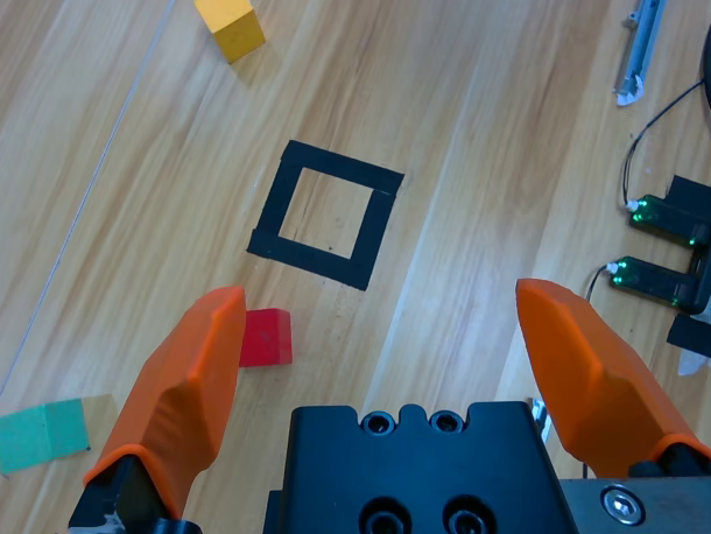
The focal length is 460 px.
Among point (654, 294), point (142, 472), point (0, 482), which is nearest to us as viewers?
point (142, 472)

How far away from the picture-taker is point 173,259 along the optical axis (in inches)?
14.93

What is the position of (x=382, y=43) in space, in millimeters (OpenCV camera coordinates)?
(24, -195, 401)

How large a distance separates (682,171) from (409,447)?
1.304 feet

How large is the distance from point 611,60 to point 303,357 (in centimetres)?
35.4

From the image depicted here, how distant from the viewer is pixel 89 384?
0.366 meters

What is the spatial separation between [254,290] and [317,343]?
0.067m

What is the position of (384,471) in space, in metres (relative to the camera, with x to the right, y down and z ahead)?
(0.004, 0.031, 0.069)

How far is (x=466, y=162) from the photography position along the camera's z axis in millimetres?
377

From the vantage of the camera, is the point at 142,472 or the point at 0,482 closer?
the point at 142,472

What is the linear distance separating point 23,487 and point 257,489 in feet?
0.617

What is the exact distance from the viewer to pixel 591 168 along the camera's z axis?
36.9 centimetres

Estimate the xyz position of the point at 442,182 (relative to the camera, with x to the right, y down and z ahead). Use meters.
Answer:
(0.071, -0.069, 0.375)

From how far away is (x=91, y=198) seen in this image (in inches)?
15.51

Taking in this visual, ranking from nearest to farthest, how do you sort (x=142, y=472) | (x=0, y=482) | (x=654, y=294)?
(x=142, y=472), (x=654, y=294), (x=0, y=482)

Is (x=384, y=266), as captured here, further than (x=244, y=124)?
No

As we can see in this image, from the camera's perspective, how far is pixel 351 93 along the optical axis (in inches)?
15.53

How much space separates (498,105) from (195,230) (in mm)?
273

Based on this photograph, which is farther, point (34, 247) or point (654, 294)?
point (34, 247)

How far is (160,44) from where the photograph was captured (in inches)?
16.34

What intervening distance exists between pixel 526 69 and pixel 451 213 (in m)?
0.142

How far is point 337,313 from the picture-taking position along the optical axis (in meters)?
0.362

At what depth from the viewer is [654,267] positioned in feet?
1.107
